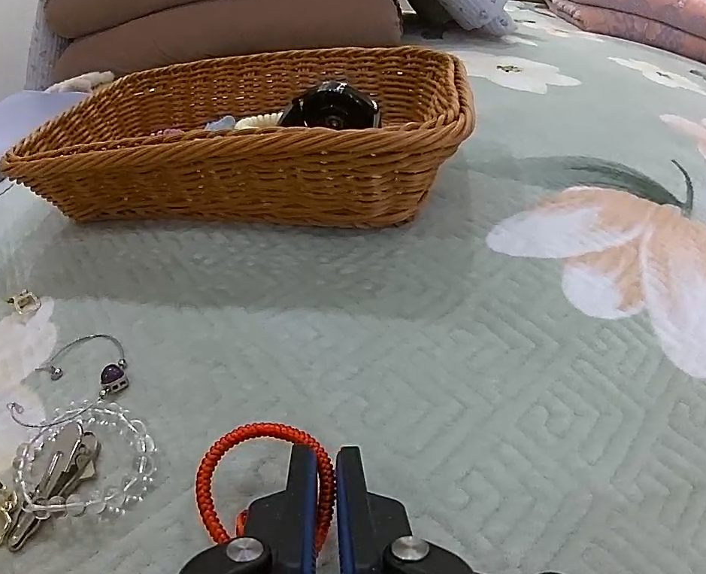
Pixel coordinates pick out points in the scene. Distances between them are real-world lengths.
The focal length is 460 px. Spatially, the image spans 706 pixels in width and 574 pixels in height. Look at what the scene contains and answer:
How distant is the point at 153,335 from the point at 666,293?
24.0cm

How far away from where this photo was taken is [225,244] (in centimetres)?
23.2

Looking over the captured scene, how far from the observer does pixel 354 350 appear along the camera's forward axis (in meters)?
0.17

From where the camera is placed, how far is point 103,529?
0.12 m

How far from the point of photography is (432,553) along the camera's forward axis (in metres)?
0.07

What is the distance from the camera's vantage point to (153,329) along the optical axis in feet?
0.62

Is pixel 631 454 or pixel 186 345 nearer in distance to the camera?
pixel 631 454

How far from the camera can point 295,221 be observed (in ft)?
0.78

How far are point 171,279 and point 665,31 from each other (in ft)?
4.32

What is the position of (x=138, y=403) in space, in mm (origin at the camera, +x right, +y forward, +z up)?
(-81, 158, -43)

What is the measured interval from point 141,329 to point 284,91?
226 mm

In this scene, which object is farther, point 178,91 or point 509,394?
point 178,91

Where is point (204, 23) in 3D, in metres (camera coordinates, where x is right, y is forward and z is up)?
(-0.216, 0.598, 0.409)

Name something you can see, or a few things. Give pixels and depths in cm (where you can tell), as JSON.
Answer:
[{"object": "clear bead bracelet", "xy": [133, 434]}, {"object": "red cord bracelet", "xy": [253, 440]}, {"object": "purple stone", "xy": [114, 374], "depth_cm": 16.2}]

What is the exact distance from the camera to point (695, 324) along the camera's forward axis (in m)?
0.17

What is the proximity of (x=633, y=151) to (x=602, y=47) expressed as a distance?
0.63 meters

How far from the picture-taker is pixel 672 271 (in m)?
0.20

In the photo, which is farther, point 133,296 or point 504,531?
point 133,296
